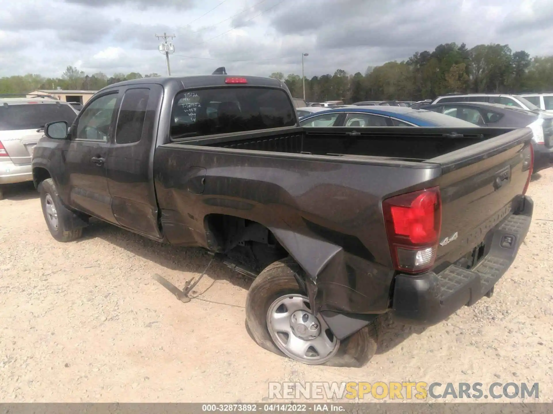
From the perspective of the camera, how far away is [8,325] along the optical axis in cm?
362

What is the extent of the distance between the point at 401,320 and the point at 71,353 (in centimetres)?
245

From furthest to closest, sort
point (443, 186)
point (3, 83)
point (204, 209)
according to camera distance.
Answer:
point (3, 83)
point (204, 209)
point (443, 186)

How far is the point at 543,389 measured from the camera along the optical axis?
265cm

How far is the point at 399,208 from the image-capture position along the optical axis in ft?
7.10

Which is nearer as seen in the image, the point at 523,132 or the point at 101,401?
the point at 101,401

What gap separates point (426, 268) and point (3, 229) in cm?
623

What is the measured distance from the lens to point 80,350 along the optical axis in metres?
3.26

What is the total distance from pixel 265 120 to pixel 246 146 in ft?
1.71

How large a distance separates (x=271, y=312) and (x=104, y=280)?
223 cm

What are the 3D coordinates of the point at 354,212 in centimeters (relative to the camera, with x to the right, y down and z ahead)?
(42, 3, 230)

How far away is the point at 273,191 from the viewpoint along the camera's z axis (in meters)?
2.67

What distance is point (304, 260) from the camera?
8.34ft

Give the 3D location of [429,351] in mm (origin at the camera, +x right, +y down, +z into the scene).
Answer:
(1111, 1050, 3092)

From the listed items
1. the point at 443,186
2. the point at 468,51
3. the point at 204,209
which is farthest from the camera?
the point at 468,51

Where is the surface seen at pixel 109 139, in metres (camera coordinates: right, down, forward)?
(-1.59, -0.65, 4.09)

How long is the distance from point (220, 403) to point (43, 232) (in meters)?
4.52

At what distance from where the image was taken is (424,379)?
2.82 m

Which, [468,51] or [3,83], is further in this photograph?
[3,83]

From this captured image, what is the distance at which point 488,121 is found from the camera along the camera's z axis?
27.1ft

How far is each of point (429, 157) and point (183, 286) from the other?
8.90 ft

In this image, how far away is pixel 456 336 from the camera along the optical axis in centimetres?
323

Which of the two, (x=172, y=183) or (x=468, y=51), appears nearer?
(x=172, y=183)
